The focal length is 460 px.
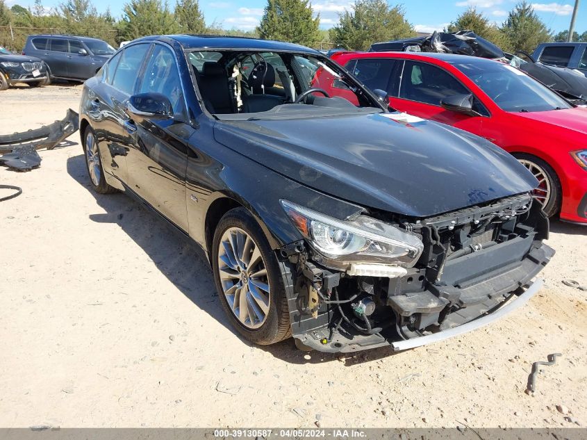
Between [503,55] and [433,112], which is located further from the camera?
[503,55]

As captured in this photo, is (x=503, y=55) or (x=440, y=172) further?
(x=503, y=55)

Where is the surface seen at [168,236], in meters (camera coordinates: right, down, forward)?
(-1.19, 0.16, 4.38)

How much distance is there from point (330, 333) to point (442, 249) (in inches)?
27.5

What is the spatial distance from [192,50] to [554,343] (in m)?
3.21

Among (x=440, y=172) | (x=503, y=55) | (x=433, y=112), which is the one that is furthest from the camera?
(x=503, y=55)

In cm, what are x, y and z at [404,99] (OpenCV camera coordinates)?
(142, -155, 590)

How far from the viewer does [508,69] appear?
19.0ft

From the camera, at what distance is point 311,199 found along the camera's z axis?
229 cm

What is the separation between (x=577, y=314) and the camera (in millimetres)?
3236

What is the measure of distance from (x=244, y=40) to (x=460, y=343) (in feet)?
9.53

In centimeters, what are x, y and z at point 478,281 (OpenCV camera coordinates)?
(104, 35, 259)

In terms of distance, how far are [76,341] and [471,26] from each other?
1436 inches

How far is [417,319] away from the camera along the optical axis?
7.56ft

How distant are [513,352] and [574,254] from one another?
191cm

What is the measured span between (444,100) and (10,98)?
13.1m

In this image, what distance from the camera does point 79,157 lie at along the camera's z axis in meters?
7.07

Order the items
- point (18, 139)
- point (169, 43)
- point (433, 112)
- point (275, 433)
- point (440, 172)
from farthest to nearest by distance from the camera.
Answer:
point (18, 139)
point (433, 112)
point (169, 43)
point (440, 172)
point (275, 433)

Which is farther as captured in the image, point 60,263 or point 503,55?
point 503,55

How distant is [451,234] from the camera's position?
2.46m

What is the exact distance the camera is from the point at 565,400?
2447mm

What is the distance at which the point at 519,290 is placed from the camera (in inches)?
114

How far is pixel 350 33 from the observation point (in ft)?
124
